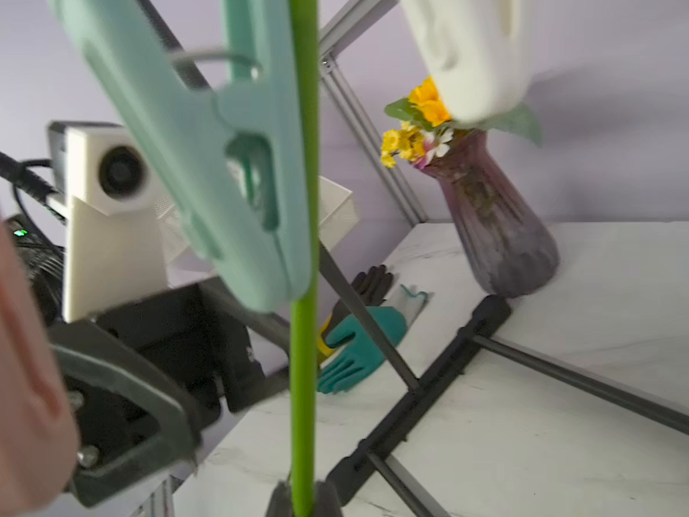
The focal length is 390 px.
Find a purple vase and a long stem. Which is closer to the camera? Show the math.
Purple vase: at (508, 242), depth ≈ 47.9 cm
Long stem: at (304, 447), depth ≈ 7.6 cm
Compare the depths: 7.6 < 47.9
Answer: long stem
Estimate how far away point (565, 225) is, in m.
0.542
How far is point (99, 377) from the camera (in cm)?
12.6
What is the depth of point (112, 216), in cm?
17.0
